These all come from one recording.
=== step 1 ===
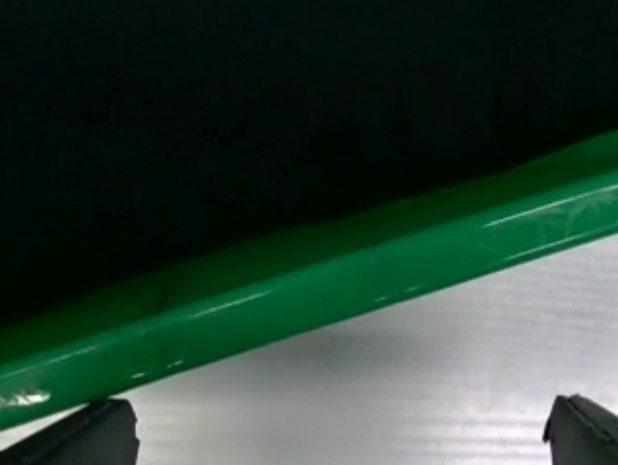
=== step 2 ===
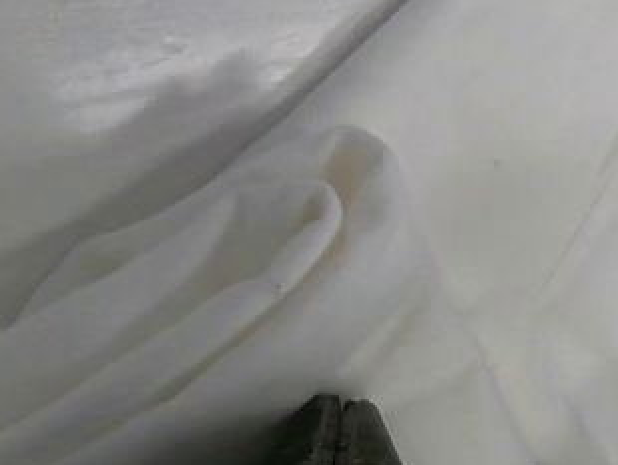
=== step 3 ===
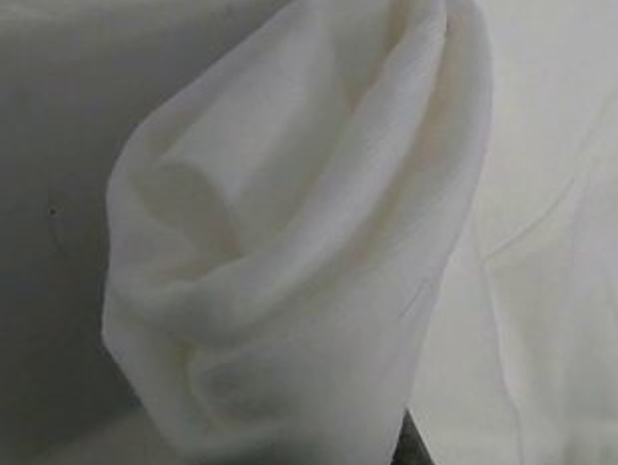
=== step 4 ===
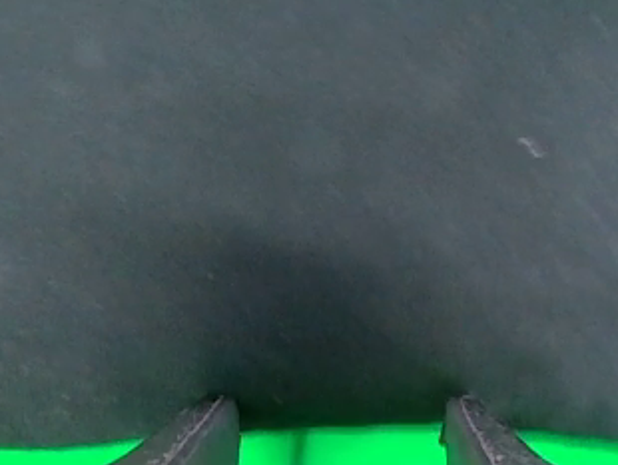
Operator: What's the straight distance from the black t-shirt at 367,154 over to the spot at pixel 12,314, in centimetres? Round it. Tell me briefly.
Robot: It comes to 7 centimetres.
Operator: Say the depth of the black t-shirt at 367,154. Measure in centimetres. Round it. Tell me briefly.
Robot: Somewhere near 15 centimetres.
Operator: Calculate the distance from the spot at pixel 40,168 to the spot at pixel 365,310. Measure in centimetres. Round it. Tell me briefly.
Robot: The distance is about 7 centimetres.
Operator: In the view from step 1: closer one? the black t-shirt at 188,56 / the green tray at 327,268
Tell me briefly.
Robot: The green tray, it seems.
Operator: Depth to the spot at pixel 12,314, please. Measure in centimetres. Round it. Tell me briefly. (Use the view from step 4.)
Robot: 15 centimetres, roughly.
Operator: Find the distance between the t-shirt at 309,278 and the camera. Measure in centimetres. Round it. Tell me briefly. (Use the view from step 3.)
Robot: Approximately 10 centimetres.
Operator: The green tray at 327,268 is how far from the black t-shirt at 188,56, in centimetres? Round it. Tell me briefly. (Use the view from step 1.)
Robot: 9 centimetres
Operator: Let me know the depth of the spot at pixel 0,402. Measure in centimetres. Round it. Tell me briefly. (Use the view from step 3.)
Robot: Approximately 13 centimetres.
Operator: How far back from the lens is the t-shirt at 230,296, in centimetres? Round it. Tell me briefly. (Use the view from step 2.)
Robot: I'd estimate 13 centimetres.
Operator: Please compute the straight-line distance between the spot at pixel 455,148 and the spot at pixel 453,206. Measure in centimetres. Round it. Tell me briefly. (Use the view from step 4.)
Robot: It comes to 1 centimetre.
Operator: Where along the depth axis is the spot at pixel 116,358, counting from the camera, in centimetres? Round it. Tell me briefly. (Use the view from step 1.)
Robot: About 13 centimetres.
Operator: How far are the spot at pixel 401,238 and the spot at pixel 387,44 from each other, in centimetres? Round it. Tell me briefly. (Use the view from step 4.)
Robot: It's about 4 centimetres.
